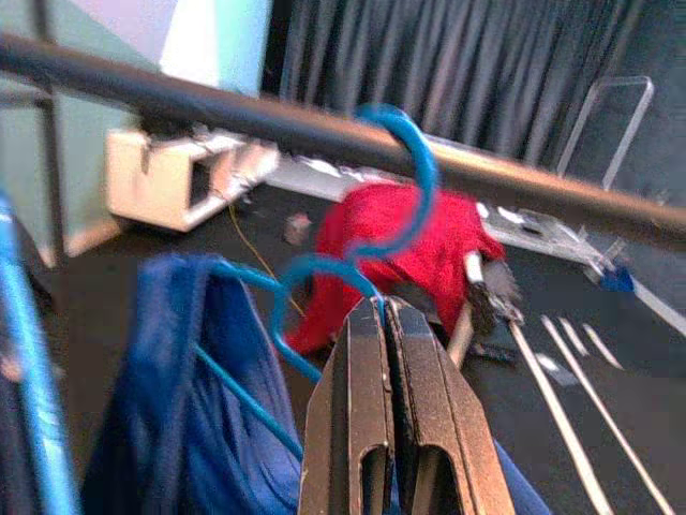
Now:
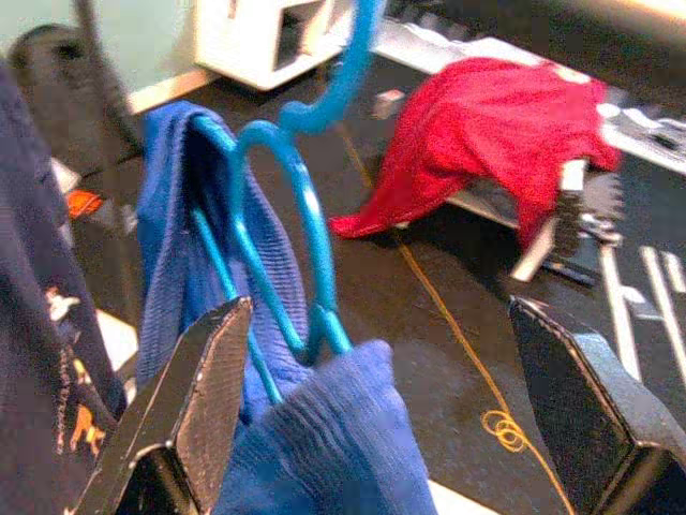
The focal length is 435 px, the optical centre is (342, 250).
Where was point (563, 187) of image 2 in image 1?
[468, 279]
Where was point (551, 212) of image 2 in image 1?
[464, 303]
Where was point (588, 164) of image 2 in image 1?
[482, 258]
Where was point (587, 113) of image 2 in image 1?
[470, 216]
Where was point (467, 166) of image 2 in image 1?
[386, 274]
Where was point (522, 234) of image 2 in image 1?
[444, 327]
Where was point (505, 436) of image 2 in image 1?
out of view
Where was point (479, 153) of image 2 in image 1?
[394, 261]
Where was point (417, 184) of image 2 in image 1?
[345, 296]
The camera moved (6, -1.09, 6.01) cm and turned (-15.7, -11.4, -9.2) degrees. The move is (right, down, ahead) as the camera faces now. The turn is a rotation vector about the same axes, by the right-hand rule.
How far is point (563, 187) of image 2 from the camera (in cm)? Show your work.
In image 1: (468, 279)
Lens distortion: small
With the camera's turn undone = (468, 279) rotated by (15.7, 11.4, 9.2) degrees = (575, 185)
Disparity in x = 575 - 563 = 12 px
Pixels from centre = 575 - 342 = 233 px
Depth = (focal length * move right - pixels from centre * move ahead) / disparity = (435 * 6 - 233 * 6.01) / 12 = (2610 - 1400.33) / 12 = 1209.67 / 12 = 100.8 cm
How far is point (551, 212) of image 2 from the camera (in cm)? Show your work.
In image 1: (464, 303)
Lens distortion: small
With the camera's turn undone = (464, 303) rotated by (15.7, 11.4, 9.2) degrees = (563, 210)
Disparity in x = 563 - 551 = 12 px
Pixels from centre = 563 - 342 = 221 px
Depth = (focal length * move right - pixels from centre * move ahead) / disparity = (435 * 6 - 221 * 6.01) / 12 = (2610 - 1328.21) / 12 = 1281.79 / 12 = 106.8 cm
